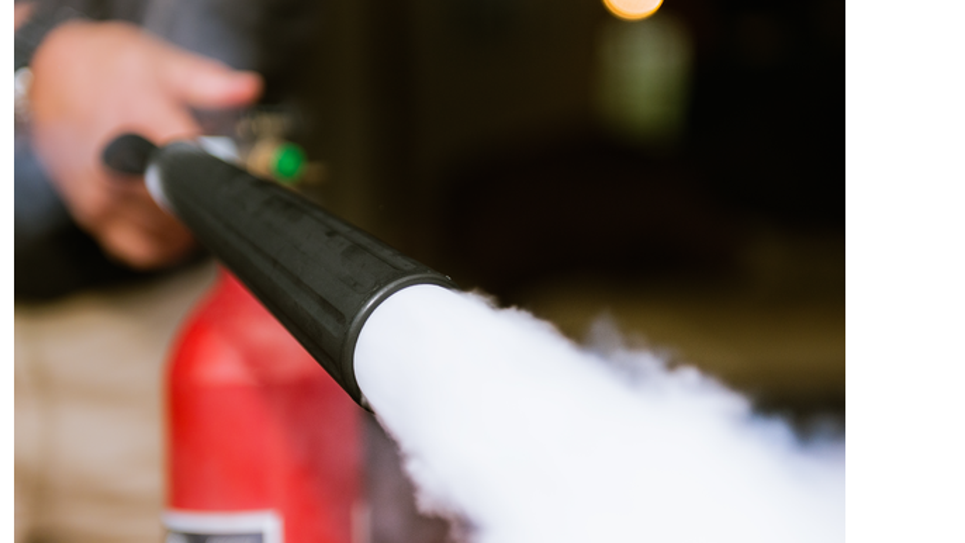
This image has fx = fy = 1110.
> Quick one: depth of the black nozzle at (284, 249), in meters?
0.514 m
